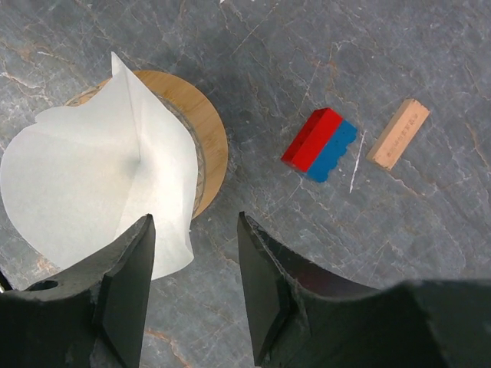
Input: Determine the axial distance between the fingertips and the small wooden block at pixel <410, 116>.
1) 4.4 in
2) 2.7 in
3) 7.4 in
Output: 3
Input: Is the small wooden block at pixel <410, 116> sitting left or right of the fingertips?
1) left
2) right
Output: 2
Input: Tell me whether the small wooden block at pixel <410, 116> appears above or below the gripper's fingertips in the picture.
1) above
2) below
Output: 1
